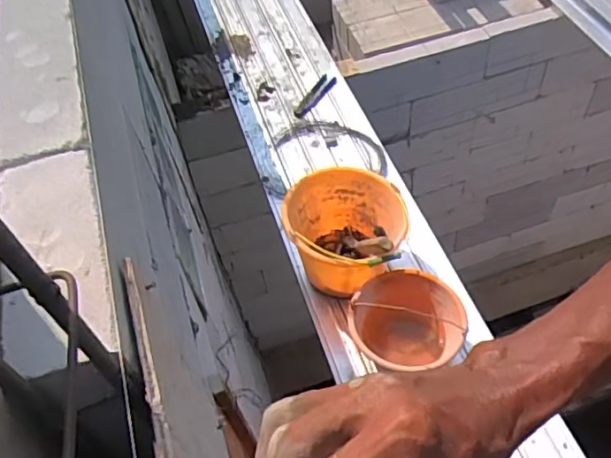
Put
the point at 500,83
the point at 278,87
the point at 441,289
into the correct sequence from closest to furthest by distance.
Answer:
the point at 441,289
the point at 278,87
the point at 500,83

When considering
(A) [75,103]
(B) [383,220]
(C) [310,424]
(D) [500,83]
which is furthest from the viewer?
(D) [500,83]

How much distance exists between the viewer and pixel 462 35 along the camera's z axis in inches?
84.00

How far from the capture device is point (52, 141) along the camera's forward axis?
20.26 inches

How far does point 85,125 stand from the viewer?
0.525m

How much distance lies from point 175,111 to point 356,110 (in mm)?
637

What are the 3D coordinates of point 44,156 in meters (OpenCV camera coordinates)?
(-0.214, -0.059, 0.506)

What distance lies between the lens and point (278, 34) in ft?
7.897

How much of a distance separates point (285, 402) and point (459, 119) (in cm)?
226.8

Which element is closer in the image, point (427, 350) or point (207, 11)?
point (427, 350)

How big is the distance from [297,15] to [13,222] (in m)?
2.193

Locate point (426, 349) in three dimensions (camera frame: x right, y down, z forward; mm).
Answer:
(281, 280, 1365)

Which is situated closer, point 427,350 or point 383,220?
point 427,350

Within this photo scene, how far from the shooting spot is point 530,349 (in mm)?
343

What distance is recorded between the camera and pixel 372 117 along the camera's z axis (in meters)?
2.226

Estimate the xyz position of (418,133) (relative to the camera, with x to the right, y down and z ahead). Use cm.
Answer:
(46.0, -38.6, 239.5)

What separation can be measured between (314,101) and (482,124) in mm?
860

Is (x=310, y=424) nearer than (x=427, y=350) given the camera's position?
Yes

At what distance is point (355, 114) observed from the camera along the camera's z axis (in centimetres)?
216.9

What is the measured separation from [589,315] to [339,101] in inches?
71.71

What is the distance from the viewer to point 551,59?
2370 millimetres

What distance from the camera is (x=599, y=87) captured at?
2.566 metres

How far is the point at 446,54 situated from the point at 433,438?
2.067m
